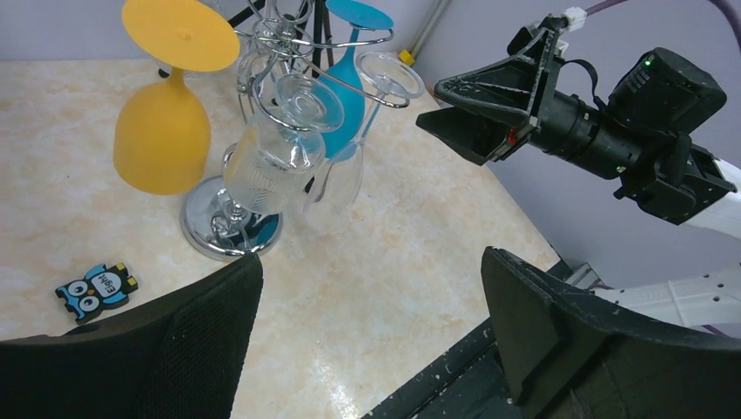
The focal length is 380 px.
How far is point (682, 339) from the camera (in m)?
0.062
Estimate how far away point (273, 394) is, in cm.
47.2
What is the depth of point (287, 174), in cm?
30.1
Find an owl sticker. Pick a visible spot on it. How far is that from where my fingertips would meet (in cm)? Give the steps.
Where the fingertips would meet: at (376, 258), depth ≈ 14.9 cm
Owl sticker: at (93, 294), depth ≈ 43.2 cm
Ahead = object depth − fingertip depth = 43.2 − 14.9 = 28.3 cm
Right of the fingertips ≈ -32.8 cm
Down from the fingertips ≈ 7.9 cm
Distance = √(ahead² + right² + down²) = √(28.3² + (-32.8)² + 7.9²) = 44.0 cm
